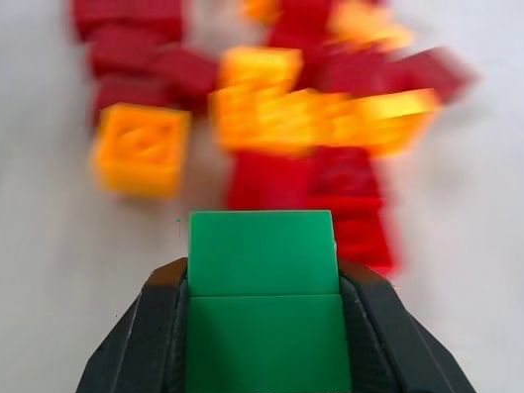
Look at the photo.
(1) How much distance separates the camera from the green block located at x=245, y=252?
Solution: It's roughly 9 centimetres from the lens.
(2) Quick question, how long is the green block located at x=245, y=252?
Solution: About 3 centimetres, I think.
